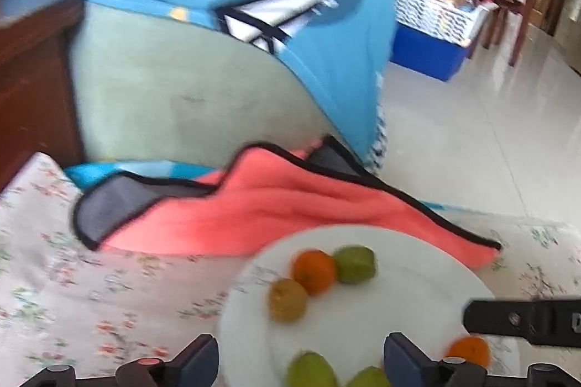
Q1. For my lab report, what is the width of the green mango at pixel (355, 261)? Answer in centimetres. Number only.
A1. 2.8

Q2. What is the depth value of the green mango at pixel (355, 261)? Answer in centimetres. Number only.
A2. 29.2

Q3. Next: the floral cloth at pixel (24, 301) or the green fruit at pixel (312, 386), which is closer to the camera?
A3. green fruit

